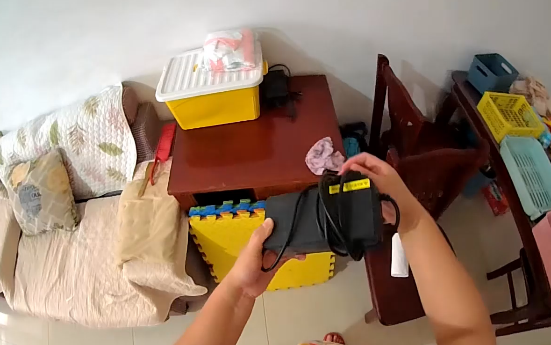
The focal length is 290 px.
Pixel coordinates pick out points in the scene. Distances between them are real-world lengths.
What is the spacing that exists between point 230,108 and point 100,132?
0.656m

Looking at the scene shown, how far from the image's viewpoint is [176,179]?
1.003 meters

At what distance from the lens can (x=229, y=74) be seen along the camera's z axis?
0.976 metres

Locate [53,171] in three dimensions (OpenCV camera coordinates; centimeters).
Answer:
(-115.2, -3.3, 116.1)

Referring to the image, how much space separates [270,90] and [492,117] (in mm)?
986

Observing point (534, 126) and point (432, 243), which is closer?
point (432, 243)

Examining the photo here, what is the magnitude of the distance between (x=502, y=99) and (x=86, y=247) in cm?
218.0

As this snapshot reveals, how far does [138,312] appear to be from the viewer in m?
1.032

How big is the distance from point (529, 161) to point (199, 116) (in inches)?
54.40

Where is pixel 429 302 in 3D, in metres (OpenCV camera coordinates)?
(0.238, 0.197, 0.365)

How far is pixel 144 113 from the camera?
1.186m

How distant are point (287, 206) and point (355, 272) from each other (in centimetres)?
126.9

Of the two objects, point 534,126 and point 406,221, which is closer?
point 406,221

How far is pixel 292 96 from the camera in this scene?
113.4 cm

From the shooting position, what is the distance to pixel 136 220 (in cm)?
109.7

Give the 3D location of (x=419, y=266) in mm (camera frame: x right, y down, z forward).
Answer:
(222, 141, 385)

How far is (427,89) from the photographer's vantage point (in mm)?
1373

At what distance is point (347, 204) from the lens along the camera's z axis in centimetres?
37.0

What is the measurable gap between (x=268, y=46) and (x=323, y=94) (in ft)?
1.093

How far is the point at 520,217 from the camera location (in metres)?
0.825
